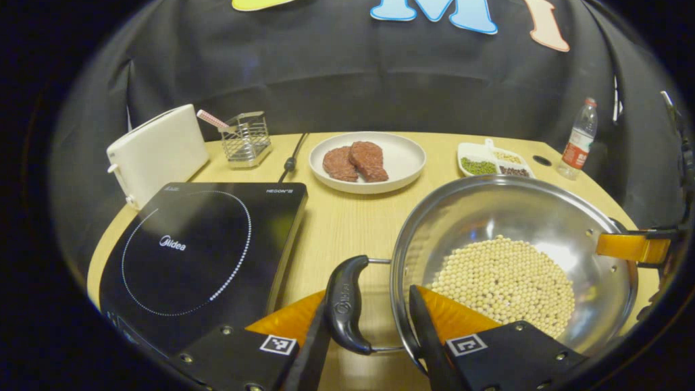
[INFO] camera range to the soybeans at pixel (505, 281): 0.165 metres
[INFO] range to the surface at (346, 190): 0.323 metres
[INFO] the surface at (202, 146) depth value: 0.436 metres
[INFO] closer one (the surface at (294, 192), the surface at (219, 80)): the surface at (294, 192)
